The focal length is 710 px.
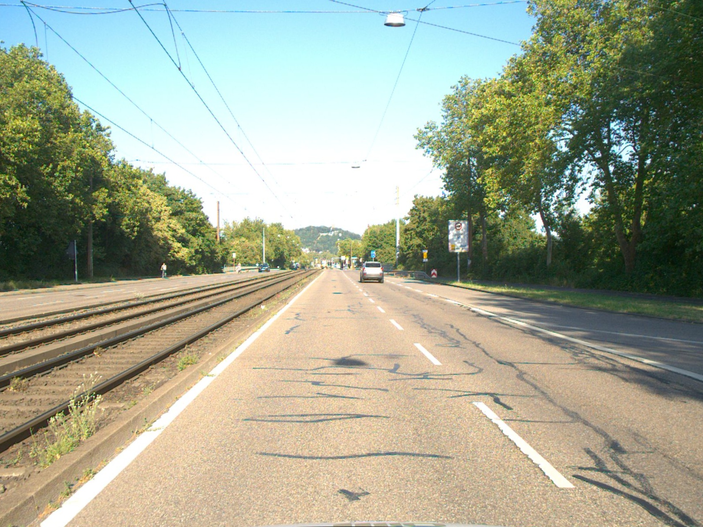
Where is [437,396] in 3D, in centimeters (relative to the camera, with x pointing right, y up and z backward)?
(103, -152, -849)

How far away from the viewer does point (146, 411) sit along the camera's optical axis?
22.5 ft

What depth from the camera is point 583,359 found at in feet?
39.4

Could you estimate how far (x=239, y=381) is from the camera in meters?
9.31

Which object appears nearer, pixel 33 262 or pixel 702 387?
pixel 702 387

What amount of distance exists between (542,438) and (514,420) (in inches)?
25.7

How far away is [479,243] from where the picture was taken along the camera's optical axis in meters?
79.4

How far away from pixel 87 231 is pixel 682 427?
210 feet

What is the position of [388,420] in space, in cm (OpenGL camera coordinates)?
(37, -147, -699)

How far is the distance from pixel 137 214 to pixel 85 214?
51.9 feet

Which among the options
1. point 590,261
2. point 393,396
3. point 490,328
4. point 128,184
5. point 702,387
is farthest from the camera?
point 128,184

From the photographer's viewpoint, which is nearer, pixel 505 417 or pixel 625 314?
pixel 505 417

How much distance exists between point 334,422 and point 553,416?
2.31 m

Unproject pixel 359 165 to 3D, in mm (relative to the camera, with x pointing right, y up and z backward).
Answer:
(529, 6215, -47194)

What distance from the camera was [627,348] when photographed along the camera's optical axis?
1349 cm

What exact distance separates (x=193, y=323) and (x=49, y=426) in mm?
13123

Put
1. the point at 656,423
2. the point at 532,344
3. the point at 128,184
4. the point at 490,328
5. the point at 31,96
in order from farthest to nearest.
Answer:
the point at 128,184 > the point at 31,96 > the point at 490,328 > the point at 532,344 > the point at 656,423

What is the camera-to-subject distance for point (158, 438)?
6.30m

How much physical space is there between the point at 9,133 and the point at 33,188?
12.3 m

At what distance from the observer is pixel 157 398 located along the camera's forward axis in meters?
7.48

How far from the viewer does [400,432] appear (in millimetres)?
6592

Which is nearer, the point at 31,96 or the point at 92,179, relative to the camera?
the point at 31,96

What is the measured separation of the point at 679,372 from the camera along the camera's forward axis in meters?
10.4
